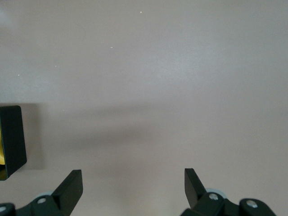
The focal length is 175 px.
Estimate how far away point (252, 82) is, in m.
0.58
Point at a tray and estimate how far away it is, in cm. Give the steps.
Pixel: (12, 137)
Edges: (13, 105), (13, 173)
Apparent span = 173 - 105 = 68 px
Physical span ≈ 23.3 cm
Depth = focal length × physical span / apparent span = 175 × 23.3 / 68 = 60.0 cm
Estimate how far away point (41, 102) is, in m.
0.62
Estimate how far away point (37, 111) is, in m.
0.63
